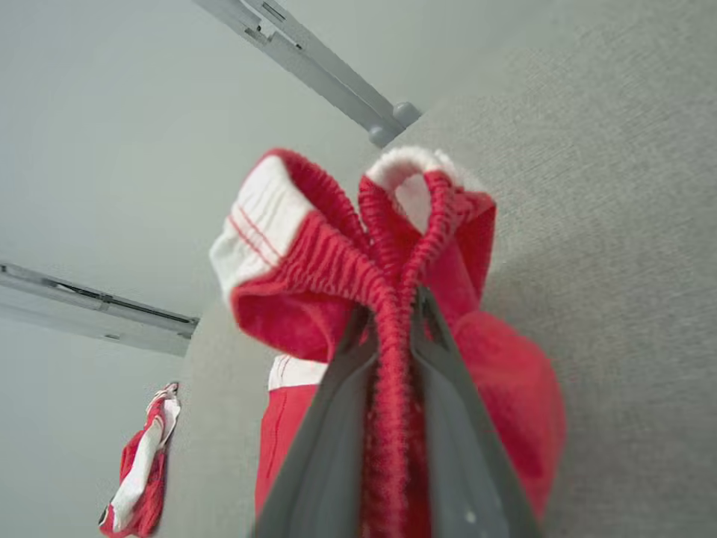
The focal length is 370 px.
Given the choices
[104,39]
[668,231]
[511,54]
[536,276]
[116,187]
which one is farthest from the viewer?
[116,187]

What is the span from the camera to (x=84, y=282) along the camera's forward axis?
1.178 m

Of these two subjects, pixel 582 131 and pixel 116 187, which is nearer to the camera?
pixel 582 131

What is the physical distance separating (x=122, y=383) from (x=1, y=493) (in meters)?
0.301

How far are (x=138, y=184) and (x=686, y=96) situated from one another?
95.2cm

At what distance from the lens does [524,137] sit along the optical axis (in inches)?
9.04

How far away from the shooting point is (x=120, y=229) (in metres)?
0.976

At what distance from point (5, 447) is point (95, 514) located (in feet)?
0.792

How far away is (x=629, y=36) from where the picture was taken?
199 mm

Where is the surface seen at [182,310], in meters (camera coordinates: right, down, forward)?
(-0.617, 0.146, 1.327)

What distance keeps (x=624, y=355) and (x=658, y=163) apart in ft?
0.302

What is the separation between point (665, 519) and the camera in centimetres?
11.9

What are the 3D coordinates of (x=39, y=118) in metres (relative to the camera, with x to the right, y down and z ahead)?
(-0.608, -0.288, 0.712)

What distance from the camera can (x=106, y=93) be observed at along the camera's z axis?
67.1 cm

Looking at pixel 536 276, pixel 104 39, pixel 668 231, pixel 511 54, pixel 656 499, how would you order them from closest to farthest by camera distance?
pixel 656 499, pixel 668 231, pixel 536 276, pixel 511 54, pixel 104 39

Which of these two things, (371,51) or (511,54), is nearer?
(511,54)

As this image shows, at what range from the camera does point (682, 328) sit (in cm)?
13.2

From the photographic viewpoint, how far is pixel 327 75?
63.9 centimetres

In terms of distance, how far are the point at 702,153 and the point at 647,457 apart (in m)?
0.130

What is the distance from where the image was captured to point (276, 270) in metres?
0.084

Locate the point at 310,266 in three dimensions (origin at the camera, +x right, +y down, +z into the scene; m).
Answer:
(-0.011, -0.001, 0.084)

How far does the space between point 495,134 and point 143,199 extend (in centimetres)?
88.1

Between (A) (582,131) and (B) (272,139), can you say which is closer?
(A) (582,131)
